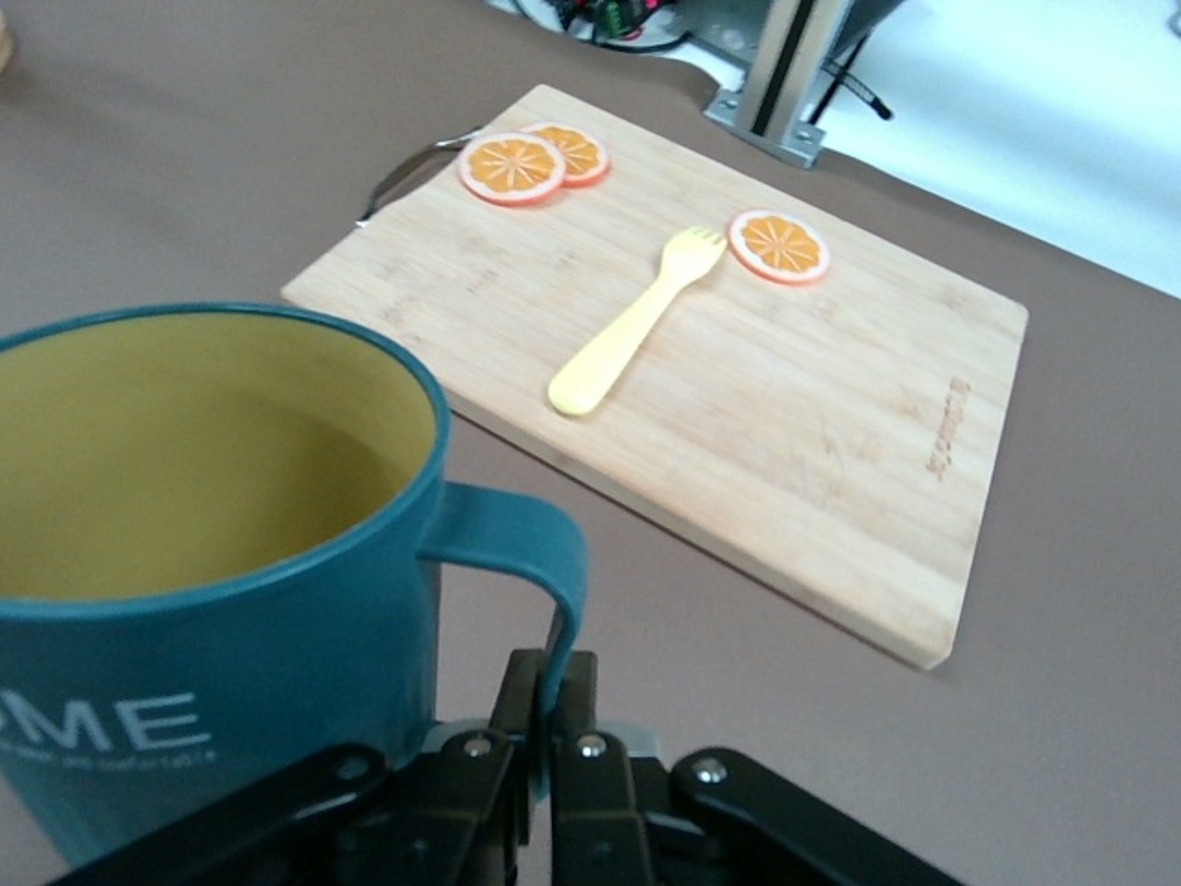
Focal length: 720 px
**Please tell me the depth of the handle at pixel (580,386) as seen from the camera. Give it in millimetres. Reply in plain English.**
The z-distance from the camera to the handle at pixel (580,386) is 317 mm.

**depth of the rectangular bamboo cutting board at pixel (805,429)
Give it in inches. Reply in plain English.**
In this image, the depth of the rectangular bamboo cutting board at pixel (805,429) is roughly 13.1 in.

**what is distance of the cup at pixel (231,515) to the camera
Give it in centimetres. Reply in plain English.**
Measured from the camera, the cup at pixel (231,515) is 15.3 cm away.

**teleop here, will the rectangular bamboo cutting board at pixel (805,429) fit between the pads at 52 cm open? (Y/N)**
Y

